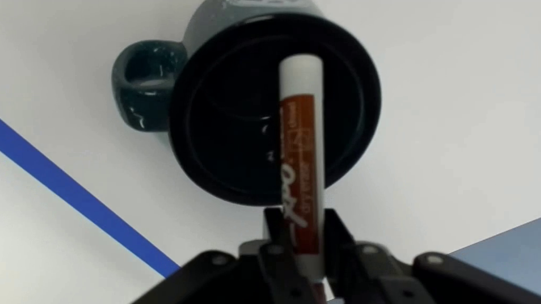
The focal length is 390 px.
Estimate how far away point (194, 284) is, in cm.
10.7
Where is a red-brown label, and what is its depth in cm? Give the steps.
Pixel: (302, 159)
Edge pixels: (298, 95), (302, 254)
Size in the image = sqrt((302 - 298)^2 + (254 - 95)^2) = 159 px
Actual size ≈ 6.2 cm
Depth = focal length * actual size / size in the image = 390 * 6.2 / 159 = 15.2 cm
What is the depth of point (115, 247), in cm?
37.2
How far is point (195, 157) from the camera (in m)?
0.197
